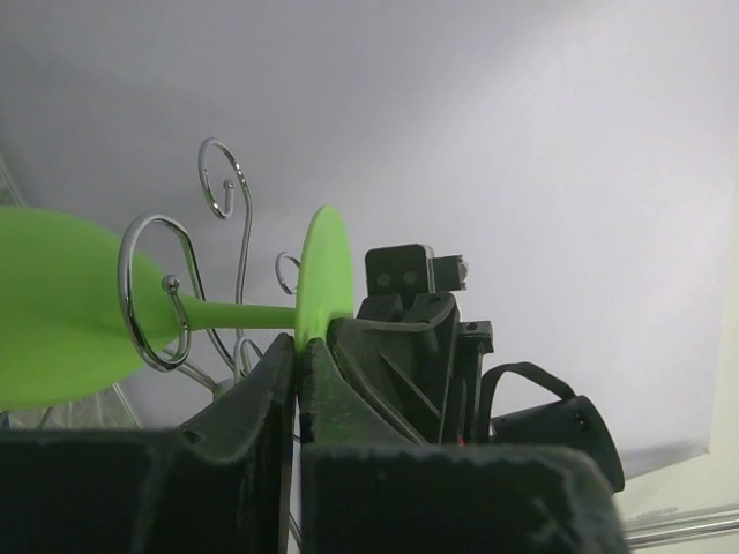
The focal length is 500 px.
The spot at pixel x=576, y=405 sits 0.302m from the camera.
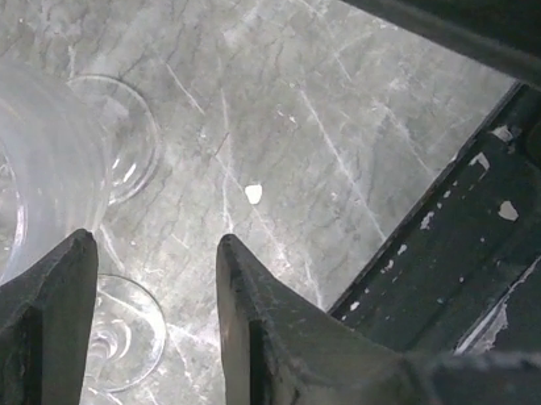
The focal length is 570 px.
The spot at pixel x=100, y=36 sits 0.274m from the camera.
